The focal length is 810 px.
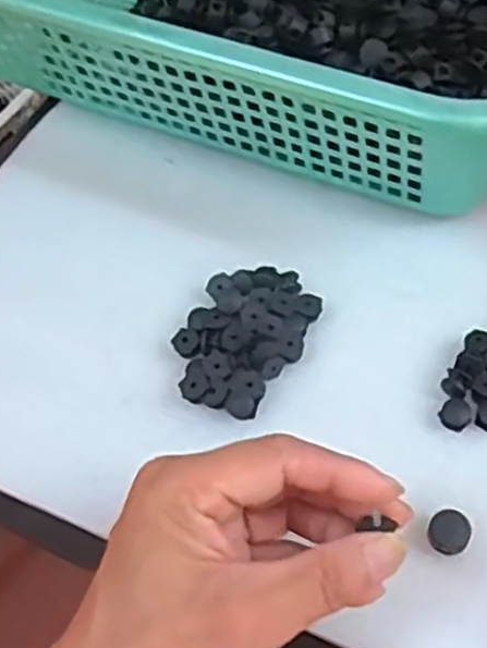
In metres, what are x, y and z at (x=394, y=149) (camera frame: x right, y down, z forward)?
(0.072, -0.083, 0.382)

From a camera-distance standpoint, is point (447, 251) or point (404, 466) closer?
point (404, 466)

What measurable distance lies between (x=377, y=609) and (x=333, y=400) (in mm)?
97

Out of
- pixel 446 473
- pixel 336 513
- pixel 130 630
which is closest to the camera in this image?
pixel 130 630

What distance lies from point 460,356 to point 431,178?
0.089 meters

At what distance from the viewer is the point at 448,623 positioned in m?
0.320

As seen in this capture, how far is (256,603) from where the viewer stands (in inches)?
10.04

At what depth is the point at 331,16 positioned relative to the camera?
0.473 m

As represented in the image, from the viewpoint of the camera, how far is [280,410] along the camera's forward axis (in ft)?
1.224

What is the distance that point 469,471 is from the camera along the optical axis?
1.148ft

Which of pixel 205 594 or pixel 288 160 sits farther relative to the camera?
pixel 288 160

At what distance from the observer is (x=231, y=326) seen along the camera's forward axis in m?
0.390

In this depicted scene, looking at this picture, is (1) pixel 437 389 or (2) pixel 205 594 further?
(1) pixel 437 389

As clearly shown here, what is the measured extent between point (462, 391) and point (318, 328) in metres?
0.077

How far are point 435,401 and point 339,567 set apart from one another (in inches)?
4.99

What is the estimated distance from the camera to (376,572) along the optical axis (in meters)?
0.271

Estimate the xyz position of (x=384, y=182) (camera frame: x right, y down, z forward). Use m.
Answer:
(0.072, -0.072, 0.408)

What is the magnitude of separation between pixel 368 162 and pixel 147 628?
25.0cm

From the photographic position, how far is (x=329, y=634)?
1.031 feet

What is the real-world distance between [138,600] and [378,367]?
0.567ft

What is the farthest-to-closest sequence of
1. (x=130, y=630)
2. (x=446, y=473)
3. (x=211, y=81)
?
(x=211, y=81)
(x=446, y=473)
(x=130, y=630)

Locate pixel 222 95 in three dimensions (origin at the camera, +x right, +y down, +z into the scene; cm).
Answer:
(-1.0, -11.5, 40.9)

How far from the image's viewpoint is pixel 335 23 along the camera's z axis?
1.540 ft
